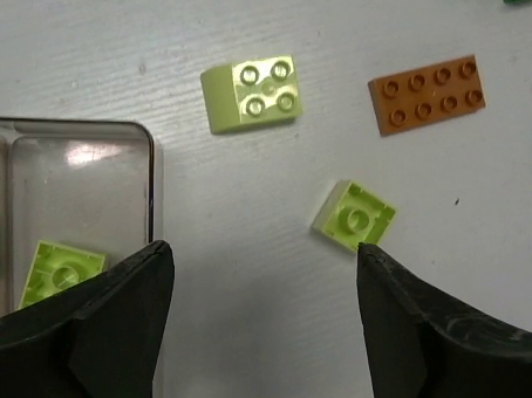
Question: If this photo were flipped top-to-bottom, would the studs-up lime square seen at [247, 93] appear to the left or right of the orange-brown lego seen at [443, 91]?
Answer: left

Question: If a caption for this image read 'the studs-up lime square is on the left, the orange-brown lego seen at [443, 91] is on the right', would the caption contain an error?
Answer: no

